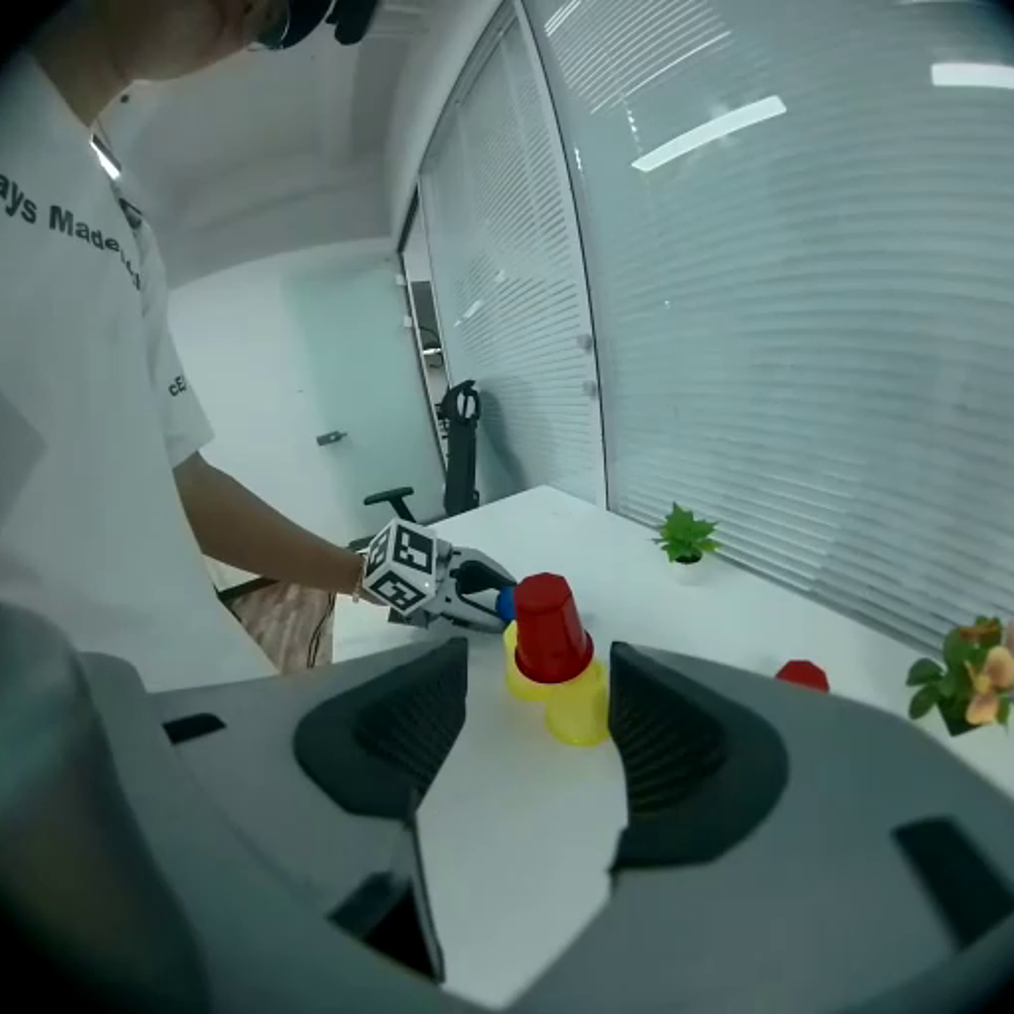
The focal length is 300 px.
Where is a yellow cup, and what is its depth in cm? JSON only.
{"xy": [579, 702], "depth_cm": 22.4}
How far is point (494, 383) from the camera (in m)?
1.039
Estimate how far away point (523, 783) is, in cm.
21.6
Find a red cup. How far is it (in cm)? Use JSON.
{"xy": [553, 642], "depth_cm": 22.3}
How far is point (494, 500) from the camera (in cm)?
146.9
